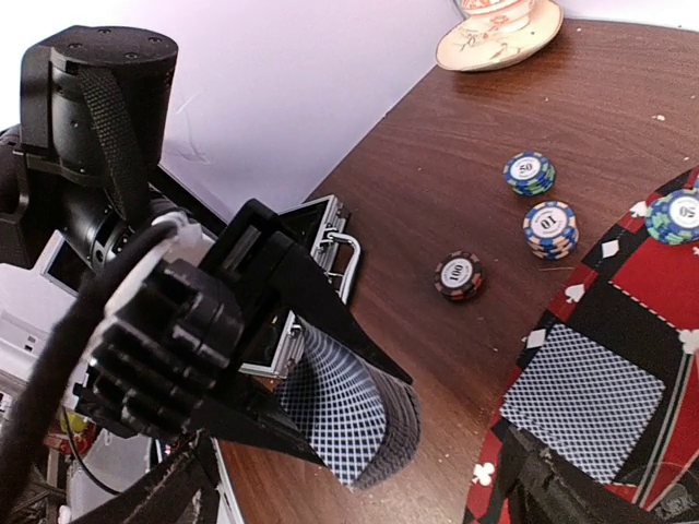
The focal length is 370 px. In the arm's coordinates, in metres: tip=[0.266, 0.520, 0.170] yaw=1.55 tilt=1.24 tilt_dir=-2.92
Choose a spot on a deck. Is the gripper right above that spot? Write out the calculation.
Deck: pixel (366, 420)
Where the gripper would land: (360, 457)
Error right in the picture ≈ -0.013 m
Error up in the picture ≈ 0.020 m
Picture right, in the arm's axes = (cos(yaw), sin(yaw)) = (cos(1.55), sin(1.55)) = (0.021, 1.000)
Picture up, in the arm's axes = (-sin(yaw), cos(yaw)) = (-1.000, 0.021)
Move = error right × picture right + error up × picture up = -0.013 × (0.021, 1.000) + 0.020 × (-1.000, 0.021) = (-0.020, -0.013) m
Goal = tip + move = (0.266, 0.520) + (-0.020, -0.013) = (0.246, 0.507) m
Length of the move = √((-0.020)² + (-0.013)²) = 0.024 m
Lined up (within 0.02 m)? 0.024 ≥ 0.02, so no
